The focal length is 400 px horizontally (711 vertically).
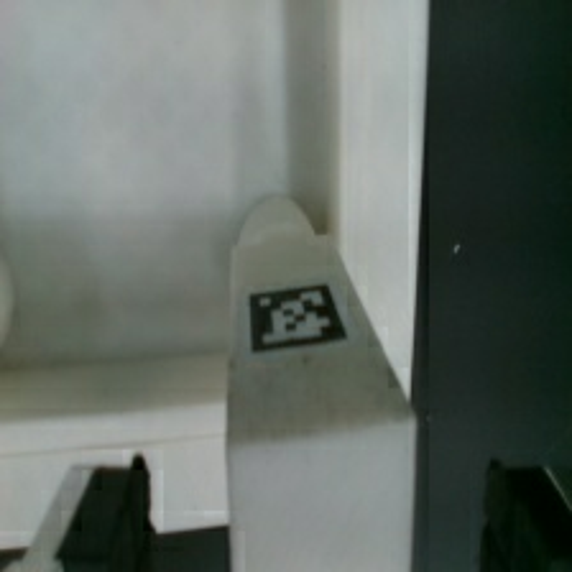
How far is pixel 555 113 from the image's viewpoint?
0.160 metres

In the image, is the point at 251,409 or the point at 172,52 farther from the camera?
the point at 172,52

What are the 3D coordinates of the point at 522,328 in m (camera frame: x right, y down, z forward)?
(0.101, 0.011, 0.176)

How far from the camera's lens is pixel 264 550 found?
0.069m

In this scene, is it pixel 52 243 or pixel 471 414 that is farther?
pixel 471 414

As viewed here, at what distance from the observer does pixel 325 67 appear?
145 mm

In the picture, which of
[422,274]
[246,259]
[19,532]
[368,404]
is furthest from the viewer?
[422,274]

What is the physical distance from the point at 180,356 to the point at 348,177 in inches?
3.05

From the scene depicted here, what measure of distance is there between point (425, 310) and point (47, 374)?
14.8 centimetres

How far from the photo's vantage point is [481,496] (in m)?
0.189

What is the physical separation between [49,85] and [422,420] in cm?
16.3

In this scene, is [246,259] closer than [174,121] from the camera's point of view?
Yes

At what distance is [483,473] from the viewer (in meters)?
0.187

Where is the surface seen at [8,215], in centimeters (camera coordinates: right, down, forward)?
(-10.0, -1.3, 14.3)

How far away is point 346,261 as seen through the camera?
0.131 metres

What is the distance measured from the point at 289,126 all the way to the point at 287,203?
0.016m

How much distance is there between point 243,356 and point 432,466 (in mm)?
132

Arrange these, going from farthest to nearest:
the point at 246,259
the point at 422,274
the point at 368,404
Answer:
the point at 422,274 → the point at 246,259 → the point at 368,404

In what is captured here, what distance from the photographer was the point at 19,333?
0.493 feet

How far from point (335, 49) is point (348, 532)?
8.7 cm

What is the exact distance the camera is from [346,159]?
125 millimetres

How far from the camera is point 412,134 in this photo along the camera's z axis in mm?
126

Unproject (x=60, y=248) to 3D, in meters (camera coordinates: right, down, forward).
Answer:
(-0.083, -0.007, 0.147)
